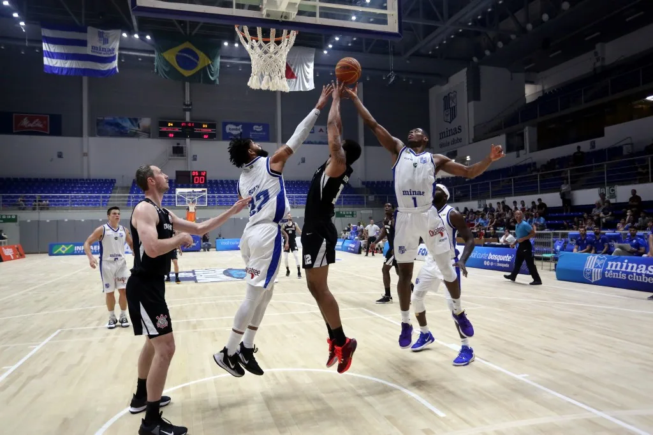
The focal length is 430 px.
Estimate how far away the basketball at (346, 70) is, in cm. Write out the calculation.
Opposite edges: (348, 56), (348, 85)
Physical span ≈ 29.5 cm
Span in the image = 85 - 56 = 29 px
Distance = focal length * physical span / span in the image = 430 * 29.5 / 29 = 437.4 cm
